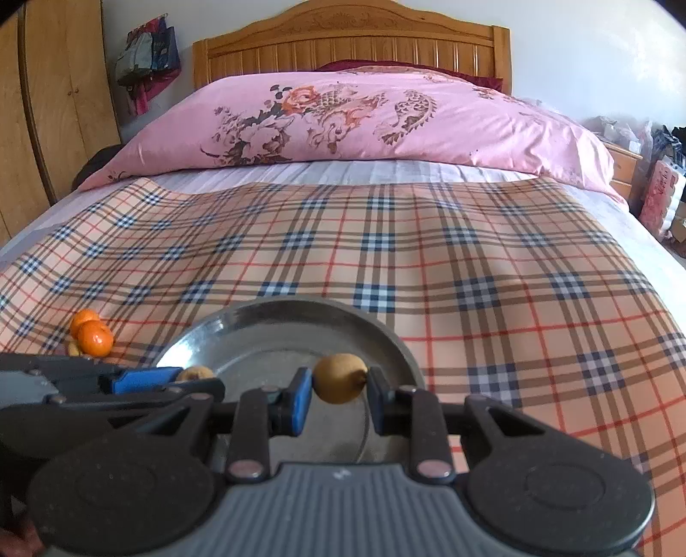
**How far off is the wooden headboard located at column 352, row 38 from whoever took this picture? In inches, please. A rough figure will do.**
55 inches or so.

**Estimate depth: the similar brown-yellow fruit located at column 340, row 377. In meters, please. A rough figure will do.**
Roughly 0.14 meters.

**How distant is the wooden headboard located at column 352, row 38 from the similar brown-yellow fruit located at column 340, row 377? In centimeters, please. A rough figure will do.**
~201 centimeters

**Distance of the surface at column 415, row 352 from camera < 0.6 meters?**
Yes.

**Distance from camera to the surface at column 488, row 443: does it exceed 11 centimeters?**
No.

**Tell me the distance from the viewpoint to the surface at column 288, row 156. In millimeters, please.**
I'd estimate 718 millimeters.

